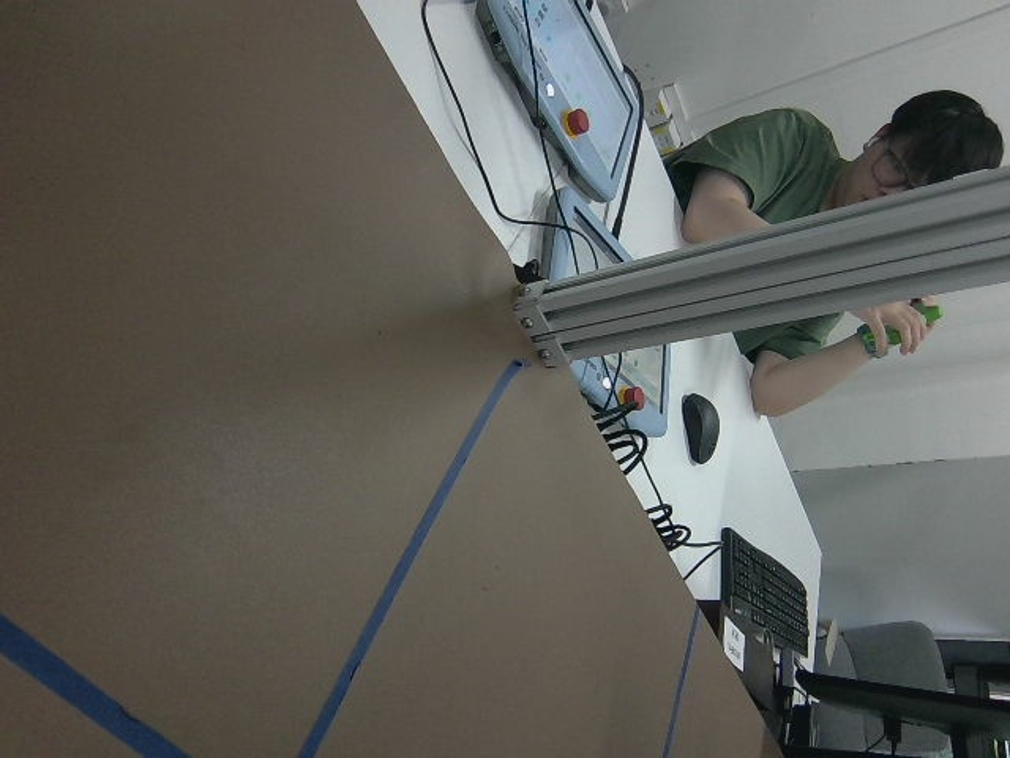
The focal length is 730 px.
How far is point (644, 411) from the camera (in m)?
0.93
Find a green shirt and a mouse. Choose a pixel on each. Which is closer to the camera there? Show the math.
Green shirt: pixel (780, 150), depth ≈ 126.1 cm
Mouse: pixel (699, 411), depth ≈ 111.8 cm
Compare the depths: 111.8 < 126.1
Closer: mouse
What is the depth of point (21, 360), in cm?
28.9
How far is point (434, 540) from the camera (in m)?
0.47
